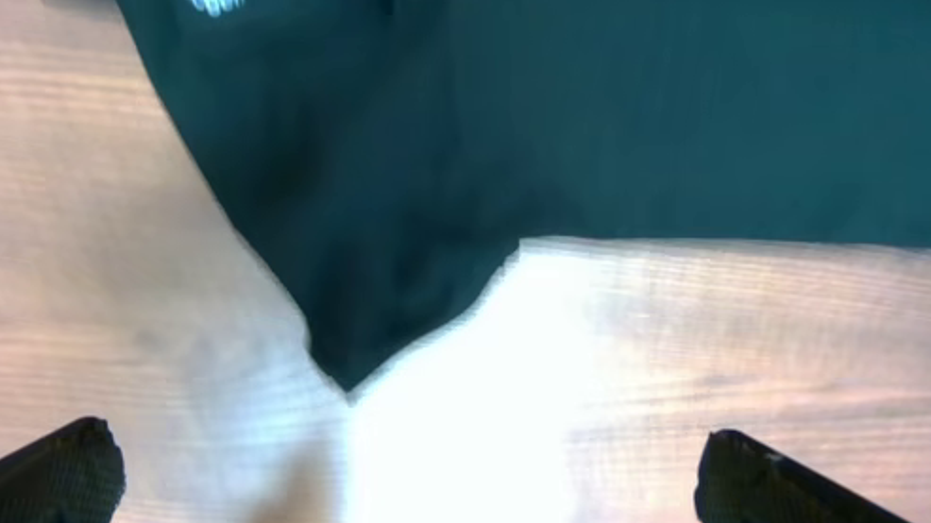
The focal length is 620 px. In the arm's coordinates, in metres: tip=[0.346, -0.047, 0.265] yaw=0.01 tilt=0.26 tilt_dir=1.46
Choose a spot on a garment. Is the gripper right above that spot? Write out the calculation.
Garment: pixel (469, 72)
Going straight down, the gripper lands at: (394, 206)
Gap right in the image ≈ 0.042 m
Gap up in the image ≈ 0.075 m
Image right, in the arm's axes = (cos(yaw), sin(yaw)) = (cos(0.01), sin(0.01)) = (1.000, 0.010)
Image up, in the arm's axes = (-sin(yaw), cos(yaw)) = (-0.010, 1.000)
Move = gap right * image right + gap up * image up = 0.042 * (1.000, 0.010) + 0.075 * (-0.010, 1.000) = (0.041, 0.075) m
Target = tip + move = (0.346, -0.047) + (0.041, 0.075) = (0.387, 0.028) m
Length of the move = sqrt(0.041^2 + 0.075^2) = 0.085 m
Lined up (within 0.02 m)? 0.085 >= 0.02, so no
